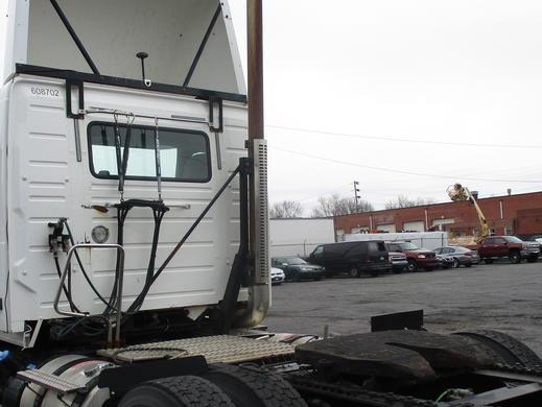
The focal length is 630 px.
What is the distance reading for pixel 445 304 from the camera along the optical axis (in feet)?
56.2

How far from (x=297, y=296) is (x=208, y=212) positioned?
17796 millimetres

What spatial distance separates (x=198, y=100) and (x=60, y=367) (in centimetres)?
224

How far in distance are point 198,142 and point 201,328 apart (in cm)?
147

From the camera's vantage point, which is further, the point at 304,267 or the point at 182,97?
the point at 304,267

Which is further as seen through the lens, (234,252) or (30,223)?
(234,252)

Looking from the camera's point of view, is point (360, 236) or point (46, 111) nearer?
point (46, 111)

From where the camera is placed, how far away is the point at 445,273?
31765mm

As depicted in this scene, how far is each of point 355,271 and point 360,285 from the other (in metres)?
6.39

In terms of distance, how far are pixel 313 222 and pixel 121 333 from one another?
4067cm

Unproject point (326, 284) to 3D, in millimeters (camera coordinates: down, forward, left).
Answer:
(3702, 28671, -2529)

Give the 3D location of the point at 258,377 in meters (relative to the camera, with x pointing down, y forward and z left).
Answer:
(0.81, 2.90, 0.06)

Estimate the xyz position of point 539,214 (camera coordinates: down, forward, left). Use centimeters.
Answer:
(104, 5885, -2504)

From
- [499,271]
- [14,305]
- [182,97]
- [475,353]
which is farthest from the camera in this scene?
[499,271]

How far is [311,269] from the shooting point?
32.2 m

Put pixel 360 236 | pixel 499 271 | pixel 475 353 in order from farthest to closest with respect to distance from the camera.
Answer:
pixel 360 236 > pixel 499 271 > pixel 475 353

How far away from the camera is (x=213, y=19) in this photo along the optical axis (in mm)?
5454

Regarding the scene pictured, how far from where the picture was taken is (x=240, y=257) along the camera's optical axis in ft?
15.5

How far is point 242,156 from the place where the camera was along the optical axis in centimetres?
508

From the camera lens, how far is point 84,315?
4210mm

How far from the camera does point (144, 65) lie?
5.57 metres

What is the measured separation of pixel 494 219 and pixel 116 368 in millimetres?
64535

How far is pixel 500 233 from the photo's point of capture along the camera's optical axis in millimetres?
62369
